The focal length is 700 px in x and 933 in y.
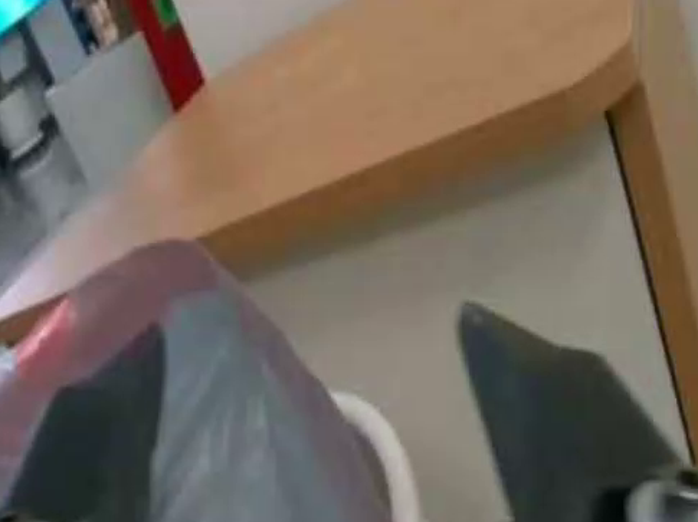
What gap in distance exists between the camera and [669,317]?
0.974ft

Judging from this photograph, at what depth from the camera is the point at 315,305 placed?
0.355 meters

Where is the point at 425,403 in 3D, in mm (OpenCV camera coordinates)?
(37, 54, 363)

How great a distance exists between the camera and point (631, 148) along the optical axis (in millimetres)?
274

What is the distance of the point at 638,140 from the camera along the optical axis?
27.2cm

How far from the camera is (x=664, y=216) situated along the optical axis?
281 mm

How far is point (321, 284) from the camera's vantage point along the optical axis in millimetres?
347

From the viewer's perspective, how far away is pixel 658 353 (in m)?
0.308

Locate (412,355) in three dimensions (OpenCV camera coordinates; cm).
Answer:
(3.0, 3.5, 35.2)

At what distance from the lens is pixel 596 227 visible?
0.291m

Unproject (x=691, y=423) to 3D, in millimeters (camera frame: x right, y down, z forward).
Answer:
(144, 52, 315)

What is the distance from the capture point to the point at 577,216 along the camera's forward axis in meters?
0.292
